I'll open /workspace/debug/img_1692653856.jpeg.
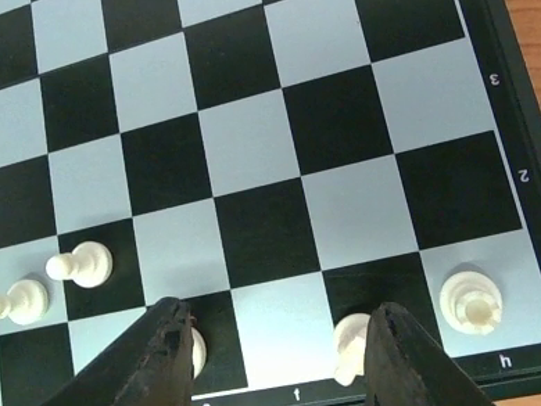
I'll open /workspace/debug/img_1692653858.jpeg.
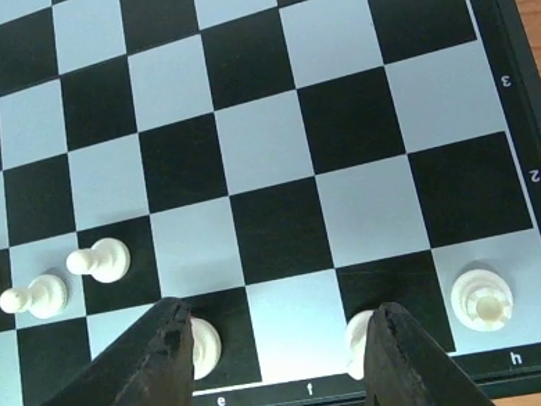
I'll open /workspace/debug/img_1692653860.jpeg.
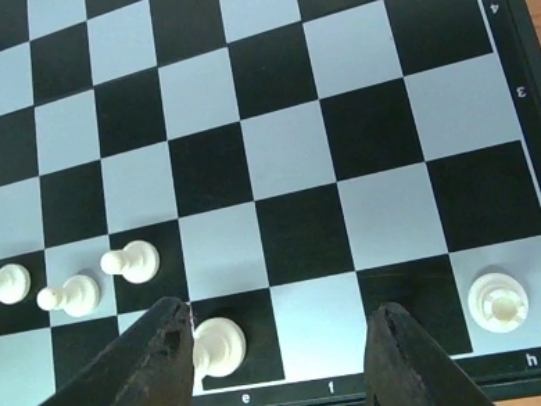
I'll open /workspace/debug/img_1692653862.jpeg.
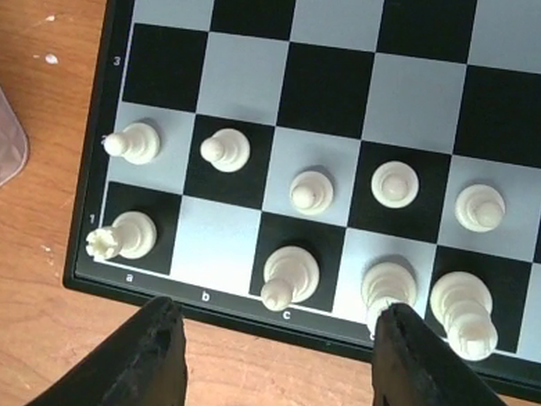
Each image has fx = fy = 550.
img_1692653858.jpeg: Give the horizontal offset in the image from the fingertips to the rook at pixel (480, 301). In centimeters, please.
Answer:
5 to the right
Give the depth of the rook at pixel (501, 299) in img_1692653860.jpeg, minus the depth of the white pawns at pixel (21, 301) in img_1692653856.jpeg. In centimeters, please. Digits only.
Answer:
-4
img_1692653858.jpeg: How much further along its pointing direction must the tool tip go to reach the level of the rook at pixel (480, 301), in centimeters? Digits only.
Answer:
4
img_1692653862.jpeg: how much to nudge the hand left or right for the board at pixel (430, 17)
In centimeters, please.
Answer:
5 to the right
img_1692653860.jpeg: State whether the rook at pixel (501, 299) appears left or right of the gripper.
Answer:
right
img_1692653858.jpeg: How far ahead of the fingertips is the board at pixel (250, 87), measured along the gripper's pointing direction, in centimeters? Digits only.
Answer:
11
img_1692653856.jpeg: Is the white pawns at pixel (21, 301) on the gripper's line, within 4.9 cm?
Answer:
No
